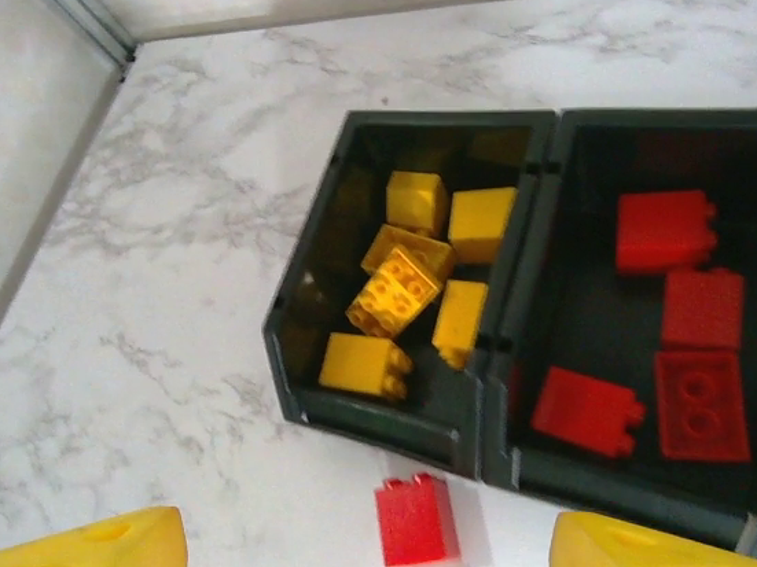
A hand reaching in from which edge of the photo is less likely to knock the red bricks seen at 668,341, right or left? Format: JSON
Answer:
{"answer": "left"}
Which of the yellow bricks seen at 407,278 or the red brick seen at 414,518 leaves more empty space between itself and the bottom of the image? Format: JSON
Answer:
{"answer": "the yellow bricks"}
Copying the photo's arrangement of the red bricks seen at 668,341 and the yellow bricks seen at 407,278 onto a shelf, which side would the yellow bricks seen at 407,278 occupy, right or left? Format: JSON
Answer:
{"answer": "left"}
